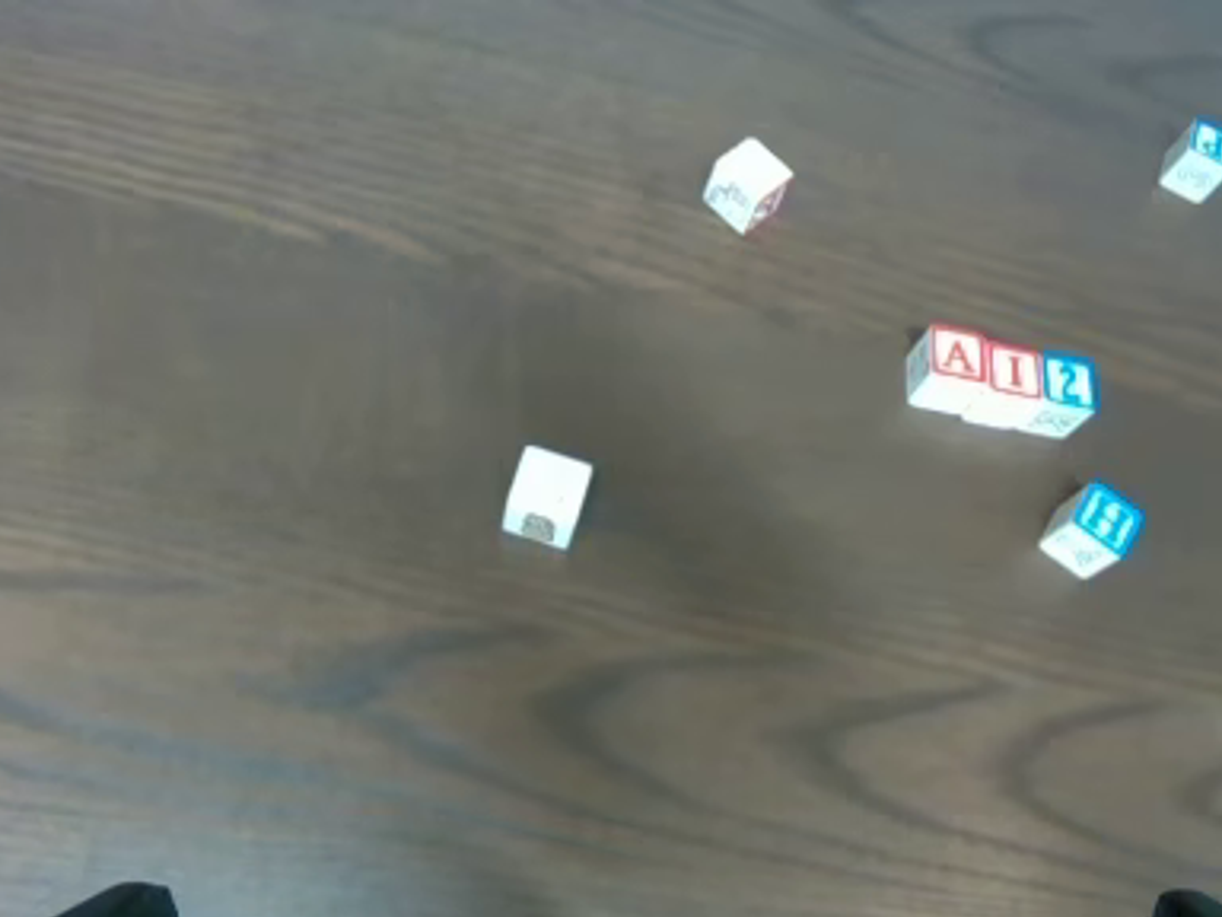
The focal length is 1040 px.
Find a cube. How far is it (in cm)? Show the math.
Position in the image: (746, 186)
Edges: (719, 213), (775, 157)
Size in pixels = sqrt((775 - 719)^2 + (213 - 157)^2) = 79 px
Actual size ≈ 4.0 cm
Depth = focal length * actual size / size in pixels = 1040 * 4.0 / 79 = 52.7 cm
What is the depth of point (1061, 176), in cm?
61.7
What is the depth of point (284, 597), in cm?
43.4
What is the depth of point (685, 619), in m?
0.467
